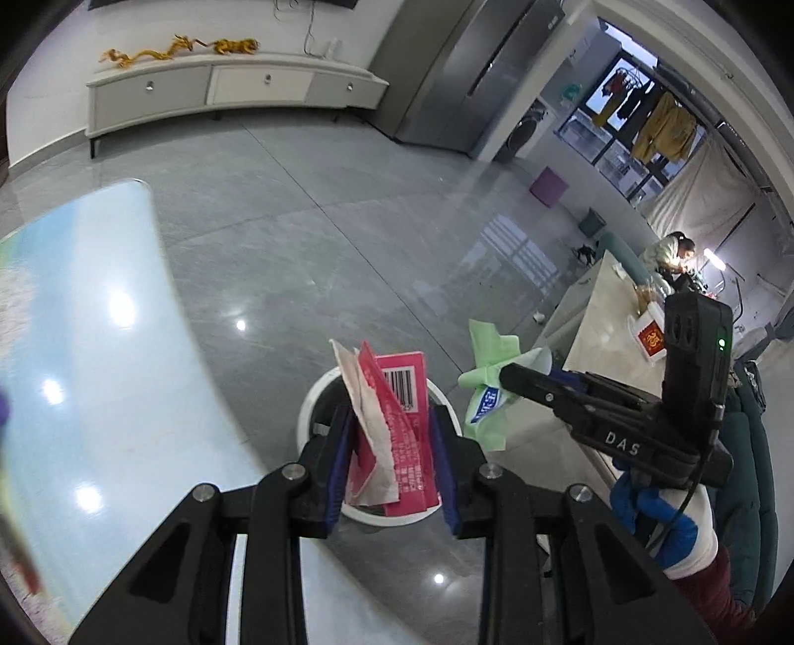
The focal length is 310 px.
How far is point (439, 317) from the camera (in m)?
1.008
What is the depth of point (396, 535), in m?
0.559
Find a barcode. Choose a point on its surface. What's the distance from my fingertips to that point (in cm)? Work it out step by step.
Where the fingertips would meet: at (392, 414), depth ~ 13.1 cm
Barcode: at (401, 379), depth ~ 12.2 cm
Forward = object depth - fingertip depth = 12.2 - 13.1 = -0.9 cm
Right of the fingertips ~ 0.4 cm
Down from the fingertips ~ -1.7 cm
Straight-line distance = sqrt(forward**2 + right**2 + down**2) = sqrt((-0.9)**2 + 0.4**2 + (-1.7)**2) = 2.0 cm
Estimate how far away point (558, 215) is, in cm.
279.1
